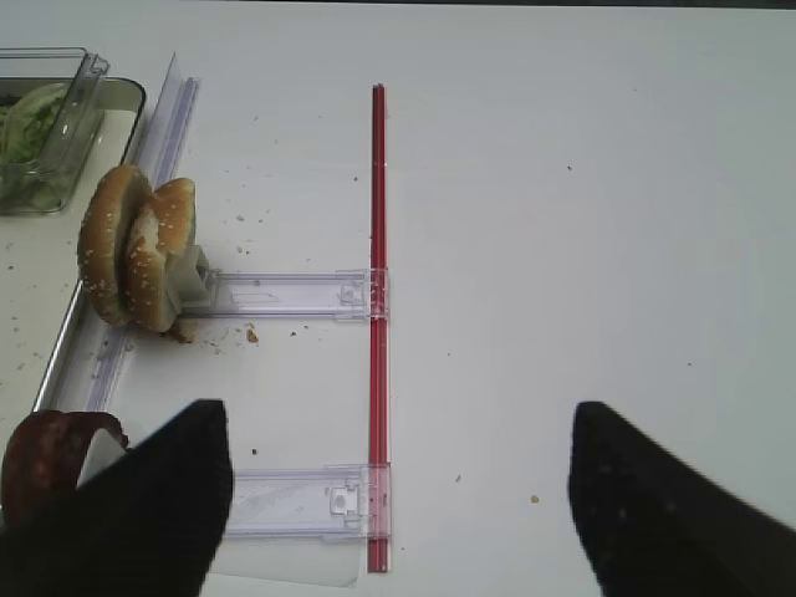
Aligning the claw with the meat patties @ (44, 467) in the gripper's own frame takes 15.8 cm to the left and 10.4 cm down.
To grasp the bun halves @ (136, 249), the jaws have to slide left.
To reach the red strip @ (377, 312), the hand has to go left.
